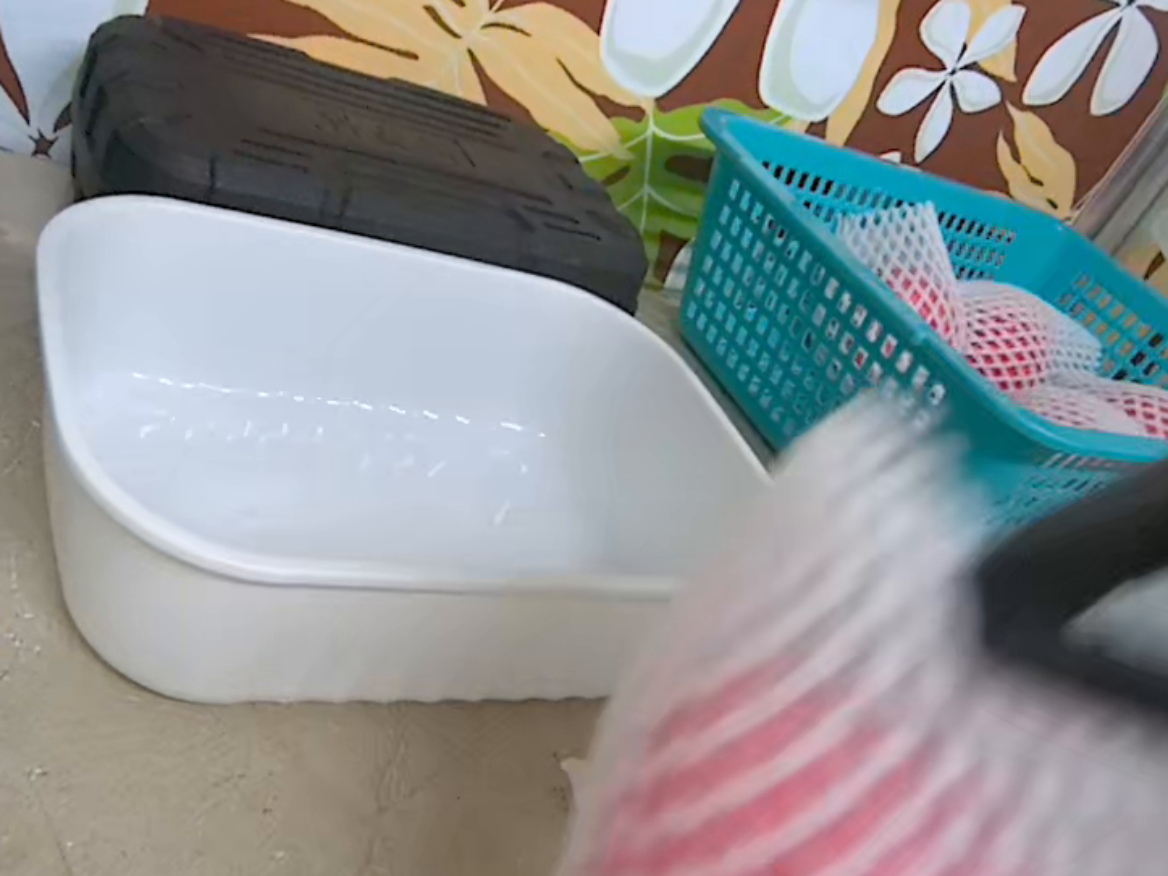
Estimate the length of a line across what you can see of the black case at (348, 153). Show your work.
Actual size ≈ 24.0 cm
Edges: (76, 96), (617, 210)
Apparent size = √((617 − 76)² + (210 − 96)²) = 553 px
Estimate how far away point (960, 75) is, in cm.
68.3
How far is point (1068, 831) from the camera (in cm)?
14.5
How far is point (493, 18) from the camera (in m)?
0.556
